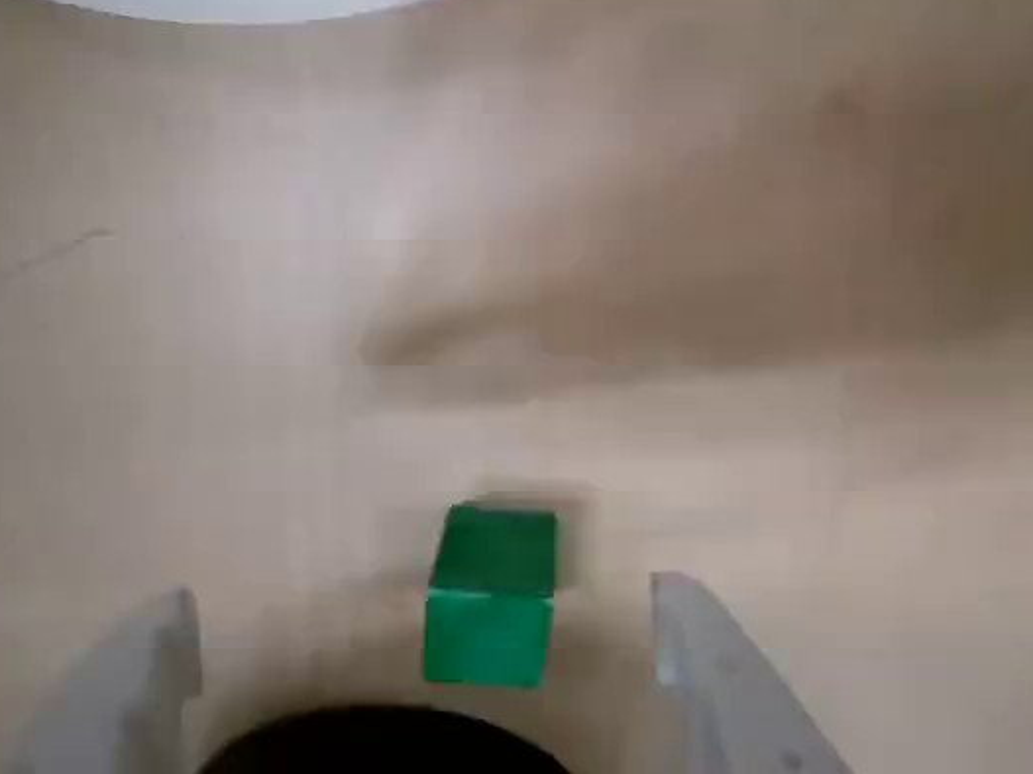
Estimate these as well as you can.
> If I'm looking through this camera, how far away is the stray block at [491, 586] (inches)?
4.4 inches from the camera.
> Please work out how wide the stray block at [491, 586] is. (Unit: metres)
Best guess: 0.020 metres.
